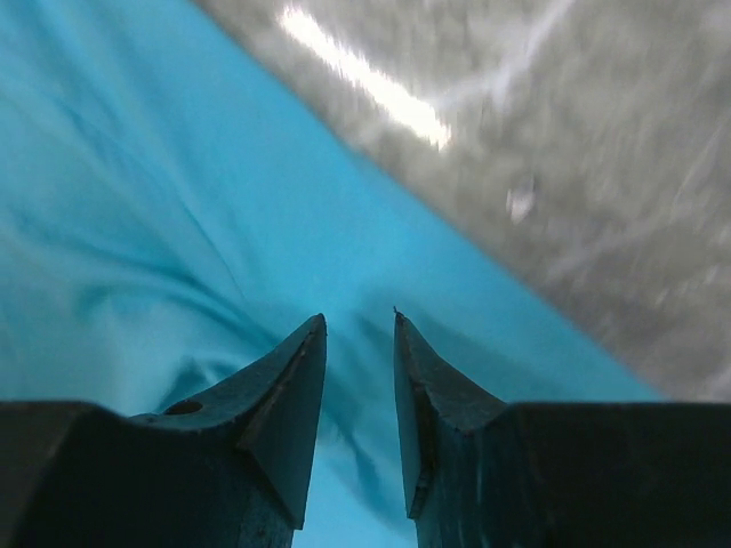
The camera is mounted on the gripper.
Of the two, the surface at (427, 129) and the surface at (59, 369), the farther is the surface at (59, 369).
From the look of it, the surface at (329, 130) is sixteen centimetres from the camera.
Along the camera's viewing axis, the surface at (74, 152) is seventeen centimetres out.
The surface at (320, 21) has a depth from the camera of sixteen centimetres.
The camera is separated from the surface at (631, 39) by fourteen centimetres.
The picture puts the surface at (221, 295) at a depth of seventeen centimetres.
